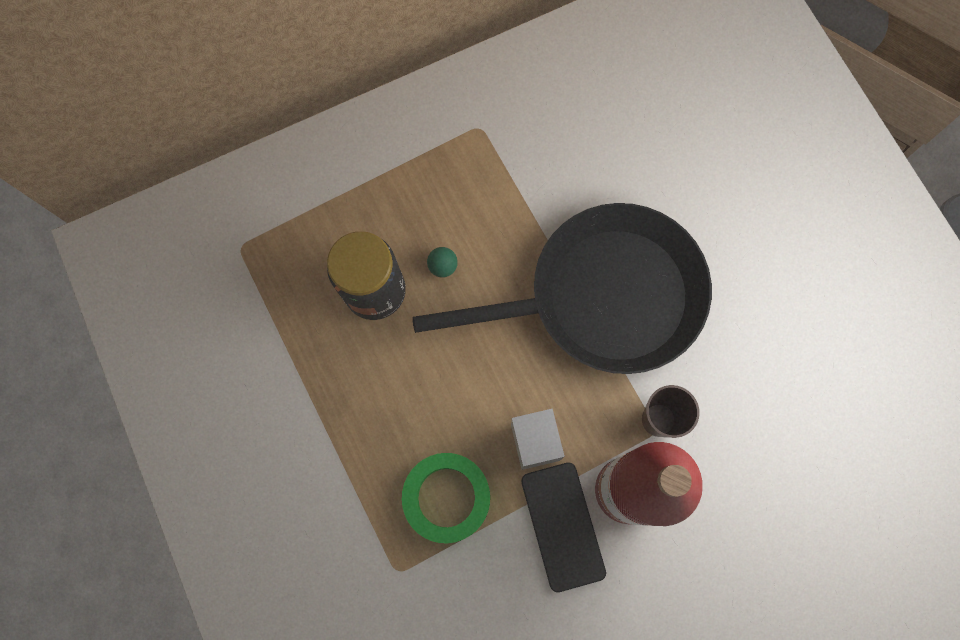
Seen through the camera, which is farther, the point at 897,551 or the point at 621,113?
the point at 621,113

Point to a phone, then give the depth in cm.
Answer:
[563, 527], 109.0 cm

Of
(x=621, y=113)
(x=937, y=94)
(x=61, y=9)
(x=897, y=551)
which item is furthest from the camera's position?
(x=937, y=94)

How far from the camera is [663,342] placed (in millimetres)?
1147

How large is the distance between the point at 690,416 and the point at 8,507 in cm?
165.5

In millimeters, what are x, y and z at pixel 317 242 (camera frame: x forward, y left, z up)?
(1197, 234, 111)

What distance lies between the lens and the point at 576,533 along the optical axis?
3.568ft

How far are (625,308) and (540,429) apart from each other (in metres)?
0.229

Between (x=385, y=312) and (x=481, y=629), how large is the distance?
0.435m

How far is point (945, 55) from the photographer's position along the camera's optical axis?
1761 mm

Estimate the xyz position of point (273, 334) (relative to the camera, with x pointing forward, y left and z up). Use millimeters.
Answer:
(1168, 290, -20)

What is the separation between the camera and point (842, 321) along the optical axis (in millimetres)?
1153

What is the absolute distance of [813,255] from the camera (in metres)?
1.176

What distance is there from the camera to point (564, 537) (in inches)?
42.79

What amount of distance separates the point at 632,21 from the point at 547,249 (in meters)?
0.403

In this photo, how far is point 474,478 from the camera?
109.1cm

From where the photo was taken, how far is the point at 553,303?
3.818 ft

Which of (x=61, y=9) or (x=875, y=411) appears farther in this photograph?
(x=875, y=411)
